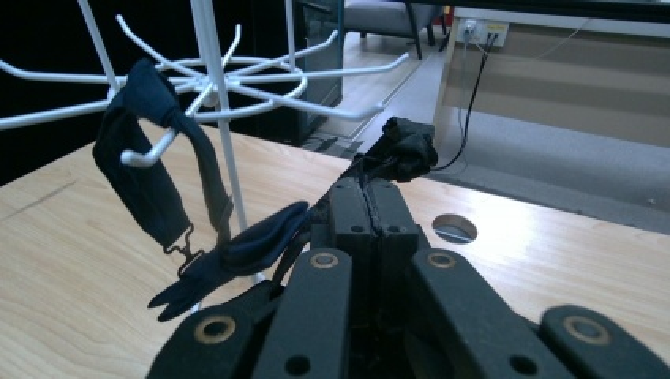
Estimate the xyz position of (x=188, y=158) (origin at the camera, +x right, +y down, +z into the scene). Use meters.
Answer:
(-0.210, -0.044, 0.495)

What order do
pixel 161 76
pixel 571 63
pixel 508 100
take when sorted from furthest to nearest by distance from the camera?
pixel 508 100 > pixel 571 63 > pixel 161 76

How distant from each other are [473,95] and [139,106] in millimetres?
1389

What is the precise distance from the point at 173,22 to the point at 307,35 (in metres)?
0.526

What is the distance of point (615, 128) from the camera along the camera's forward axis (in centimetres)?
122.0

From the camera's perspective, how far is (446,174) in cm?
160.3

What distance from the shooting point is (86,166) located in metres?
0.476

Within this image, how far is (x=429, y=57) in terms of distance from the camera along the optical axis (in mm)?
2923

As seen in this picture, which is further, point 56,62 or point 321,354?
point 56,62

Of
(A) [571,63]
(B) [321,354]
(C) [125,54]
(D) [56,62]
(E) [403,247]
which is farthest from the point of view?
(A) [571,63]

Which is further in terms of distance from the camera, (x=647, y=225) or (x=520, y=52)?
(x=647, y=225)

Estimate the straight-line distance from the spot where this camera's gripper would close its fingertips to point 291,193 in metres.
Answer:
0.327

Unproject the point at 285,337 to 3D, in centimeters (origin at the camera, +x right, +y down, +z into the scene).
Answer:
(-0.7, 2.2, 5.2)

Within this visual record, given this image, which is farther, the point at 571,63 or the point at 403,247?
the point at 571,63

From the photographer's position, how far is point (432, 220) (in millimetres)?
398

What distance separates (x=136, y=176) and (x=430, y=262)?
5.31 inches

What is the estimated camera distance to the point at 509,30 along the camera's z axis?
1.152 metres

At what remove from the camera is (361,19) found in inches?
107.02

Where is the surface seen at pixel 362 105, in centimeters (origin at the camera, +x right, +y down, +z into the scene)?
(17.8, -52.9, 216.1)

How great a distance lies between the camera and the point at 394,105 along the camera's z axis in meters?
2.158

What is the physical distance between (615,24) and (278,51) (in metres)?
1.129

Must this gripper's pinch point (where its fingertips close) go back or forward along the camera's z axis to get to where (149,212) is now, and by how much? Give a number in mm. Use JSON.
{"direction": "forward", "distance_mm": 50}

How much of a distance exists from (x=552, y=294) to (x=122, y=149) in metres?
0.359

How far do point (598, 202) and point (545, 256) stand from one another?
140.5 centimetres

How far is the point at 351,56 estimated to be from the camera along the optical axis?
2.972m

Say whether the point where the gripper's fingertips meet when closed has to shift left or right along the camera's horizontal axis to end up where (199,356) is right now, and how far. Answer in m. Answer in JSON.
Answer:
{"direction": "left", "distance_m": 0.029}

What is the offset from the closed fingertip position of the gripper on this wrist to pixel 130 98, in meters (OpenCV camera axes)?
(-0.082, -0.039, 0.010)
